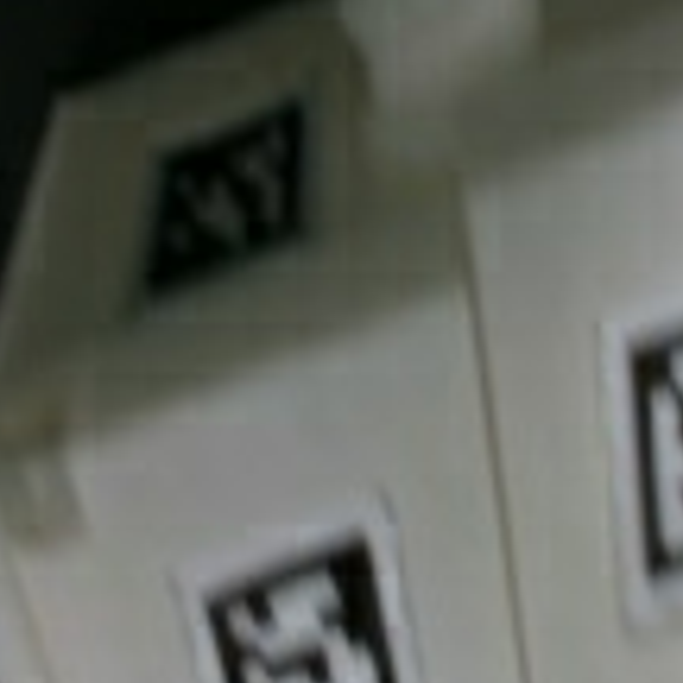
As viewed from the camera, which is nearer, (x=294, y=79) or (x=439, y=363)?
(x=439, y=363)

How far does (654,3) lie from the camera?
0.403 feet

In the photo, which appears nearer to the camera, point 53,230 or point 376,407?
point 376,407

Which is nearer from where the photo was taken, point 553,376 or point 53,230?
point 553,376

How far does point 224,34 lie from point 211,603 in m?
0.06

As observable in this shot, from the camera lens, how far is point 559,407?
10.6 centimetres

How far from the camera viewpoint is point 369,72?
4.78 inches

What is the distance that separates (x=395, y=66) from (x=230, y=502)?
0.03 metres

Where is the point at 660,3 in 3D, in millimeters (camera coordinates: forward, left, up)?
(123, -40, 24)

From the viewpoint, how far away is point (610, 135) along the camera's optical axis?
9.6cm

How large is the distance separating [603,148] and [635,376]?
1.6cm

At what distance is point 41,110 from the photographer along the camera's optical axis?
0.16 m

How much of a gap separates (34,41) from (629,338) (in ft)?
0.32

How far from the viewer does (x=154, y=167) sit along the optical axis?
0.14 m

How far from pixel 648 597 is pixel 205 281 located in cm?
5.6

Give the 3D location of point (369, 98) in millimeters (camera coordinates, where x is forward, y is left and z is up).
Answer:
(124, -4, 17)

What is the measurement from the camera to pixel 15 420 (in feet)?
0.38

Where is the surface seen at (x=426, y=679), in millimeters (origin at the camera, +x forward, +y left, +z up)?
(119, -10, -23)

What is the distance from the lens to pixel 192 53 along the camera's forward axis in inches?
6.14

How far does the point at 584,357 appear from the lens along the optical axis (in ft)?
0.34
